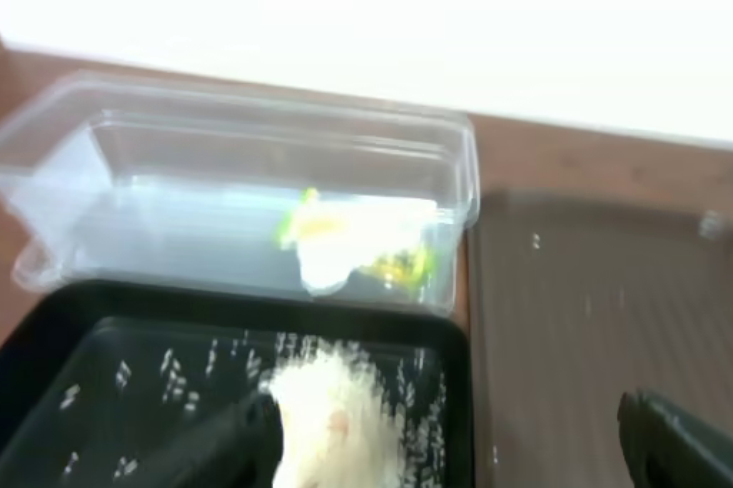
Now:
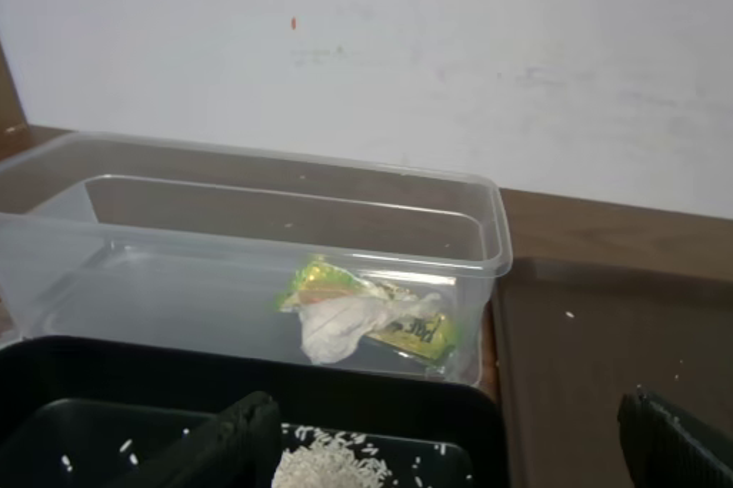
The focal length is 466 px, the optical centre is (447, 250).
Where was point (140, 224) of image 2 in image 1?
[143, 162]
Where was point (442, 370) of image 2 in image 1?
[421, 296]
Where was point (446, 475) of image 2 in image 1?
[424, 373]
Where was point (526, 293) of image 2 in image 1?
[499, 221]
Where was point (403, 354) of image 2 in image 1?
[387, 286]
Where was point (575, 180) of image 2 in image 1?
[553, 106]
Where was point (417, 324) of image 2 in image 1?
[400, 260]
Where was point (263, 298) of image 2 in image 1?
[266, 237]
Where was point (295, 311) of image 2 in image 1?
[293, 249]
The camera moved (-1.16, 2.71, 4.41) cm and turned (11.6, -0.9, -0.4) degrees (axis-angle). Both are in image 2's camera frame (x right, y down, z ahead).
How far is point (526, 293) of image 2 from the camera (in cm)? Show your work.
Match in image 1: (499, 221)
Lens distortion: small
With the camera's turn undone = (499, 221) rotated by (-11.6, 0.9, 0.4) degrees = (507, 316)
Disparity in y = 316 - 293 = 23 px
Pixels from centre = 316 - 250 = 66 px
Depth = (focal length * move down - pixels from centre * move ahead) / disparity = (466 * 2.71 - 66 * 4.41) / 23 = (1262.86 - 291.06) / 23 = 971.8 / 23 = 42.3 cm
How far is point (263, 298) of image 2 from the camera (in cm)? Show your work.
Match in image 1: (266, 237)
Lens distortion: small
With the camera's turn undone = (266, 237) rotated by (-11.6, 0.9, 0.4) degrees = (272, 331)
Disparity in y = 331 - 298 = 33 px
Pixels from centre = 331 - 250 = 81 px
Depth = (focal length * move down - pixels from centre * move ahead) / disparity = (466 * 2.71 - 81 * 4.41) / 33 = (1262.86 - 357.21) / 33 = 905.65 / 33 = 27.4 cm
